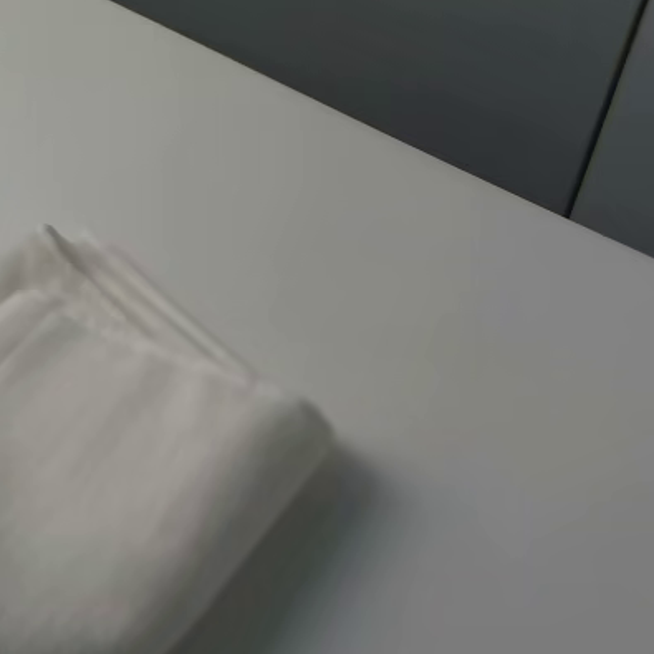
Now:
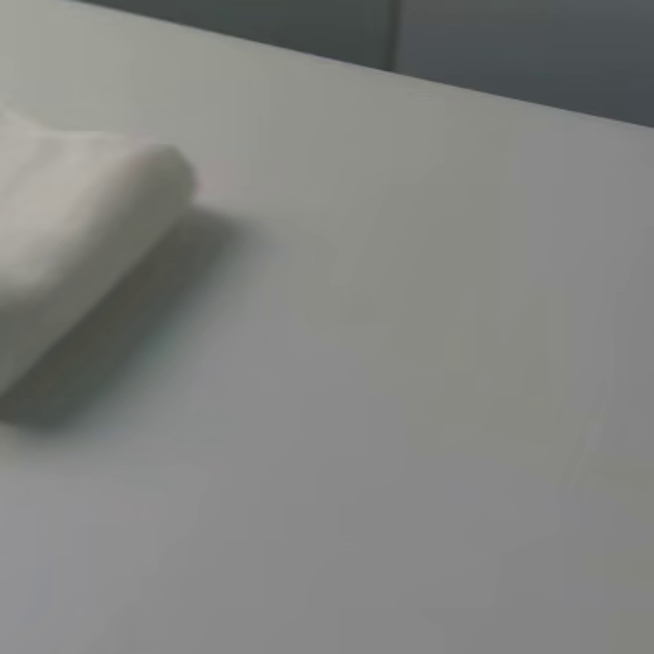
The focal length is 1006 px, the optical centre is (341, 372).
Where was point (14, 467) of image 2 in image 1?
out of view
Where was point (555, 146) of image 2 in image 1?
out of view
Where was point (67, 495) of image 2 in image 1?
out of view
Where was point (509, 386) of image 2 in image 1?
out of view
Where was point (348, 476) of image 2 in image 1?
out of view
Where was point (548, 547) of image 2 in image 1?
out of view
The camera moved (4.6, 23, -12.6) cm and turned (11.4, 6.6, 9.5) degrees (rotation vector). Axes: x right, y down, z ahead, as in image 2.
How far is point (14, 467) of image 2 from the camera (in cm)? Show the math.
Match in image 1: out of view, so can't triangulate
Depth by eye ≈ 44.0 cm
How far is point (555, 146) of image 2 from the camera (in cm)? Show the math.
Match in image 1: out of view, so can't triangulate
Depth by eye ≈ 59.9 cm
